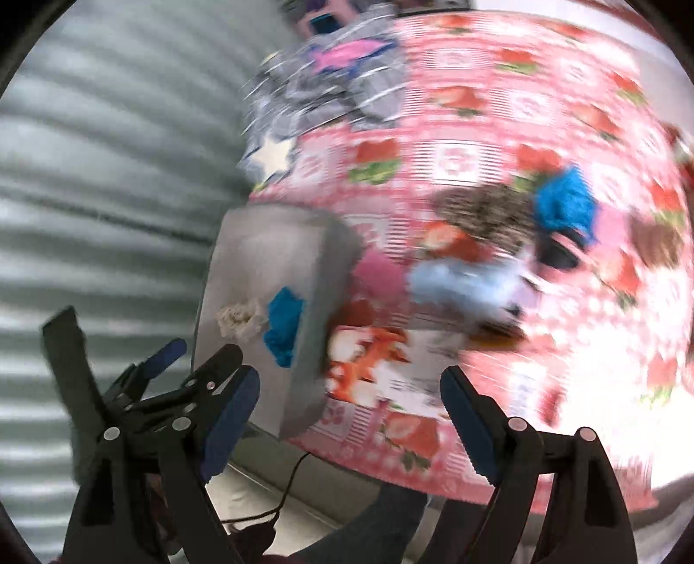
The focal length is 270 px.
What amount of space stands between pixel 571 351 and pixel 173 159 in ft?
3.38

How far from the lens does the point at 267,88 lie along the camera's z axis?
1.434 feet

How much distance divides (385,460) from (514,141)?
1.552 feet

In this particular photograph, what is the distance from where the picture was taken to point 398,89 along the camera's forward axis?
344 mm

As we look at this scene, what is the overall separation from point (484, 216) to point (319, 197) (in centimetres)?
25.4

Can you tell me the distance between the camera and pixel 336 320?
347mm

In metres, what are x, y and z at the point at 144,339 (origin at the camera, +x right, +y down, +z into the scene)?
(-0.623, 0.168, 0.643)

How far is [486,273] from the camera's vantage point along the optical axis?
0.22 m

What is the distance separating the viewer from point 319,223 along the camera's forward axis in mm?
372

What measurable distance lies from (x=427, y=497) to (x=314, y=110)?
0.81 meters

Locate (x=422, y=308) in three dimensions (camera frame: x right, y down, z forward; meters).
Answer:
(0.093, 0.033, 0.324)

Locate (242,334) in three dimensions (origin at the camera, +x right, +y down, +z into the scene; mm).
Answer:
(-163, 80, 392)

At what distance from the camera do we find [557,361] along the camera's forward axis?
13.2 centimetres

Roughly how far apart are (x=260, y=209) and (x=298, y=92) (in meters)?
0.23

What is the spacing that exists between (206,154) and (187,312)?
541 millimetres

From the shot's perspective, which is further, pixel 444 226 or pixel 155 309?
pixel 155 309

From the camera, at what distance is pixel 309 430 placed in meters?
0.36

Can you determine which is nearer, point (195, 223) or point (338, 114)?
point (338, 114)

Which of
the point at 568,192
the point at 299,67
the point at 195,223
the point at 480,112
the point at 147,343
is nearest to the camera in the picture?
the point at 568,192

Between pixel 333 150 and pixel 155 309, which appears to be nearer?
pixel 333 150

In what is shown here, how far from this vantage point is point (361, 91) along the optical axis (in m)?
0.34

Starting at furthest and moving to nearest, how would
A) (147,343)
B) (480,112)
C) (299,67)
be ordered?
(147,343)
(299,67)
(480,112)

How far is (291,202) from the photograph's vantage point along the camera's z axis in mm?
442
